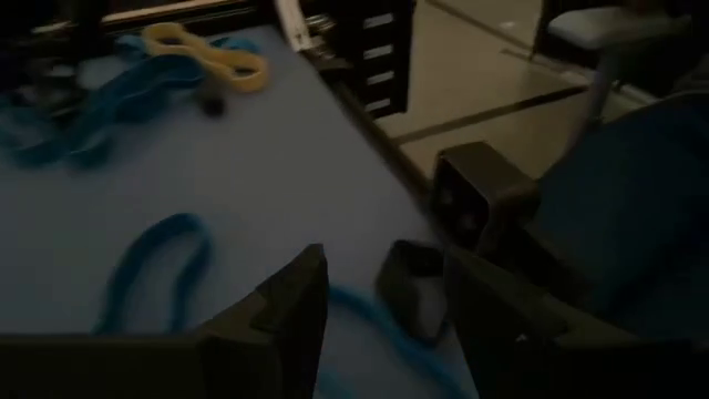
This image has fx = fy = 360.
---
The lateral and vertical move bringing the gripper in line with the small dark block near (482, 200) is 0.046 m right and 0.001 m up.
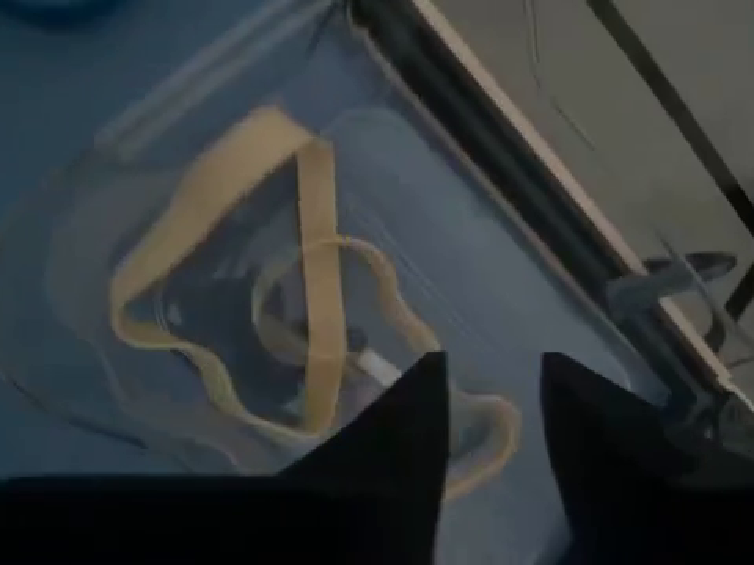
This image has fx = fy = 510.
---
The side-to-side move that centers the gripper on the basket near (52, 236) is 0.162 m left.
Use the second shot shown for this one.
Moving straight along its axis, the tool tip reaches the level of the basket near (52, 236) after 0.090 m.
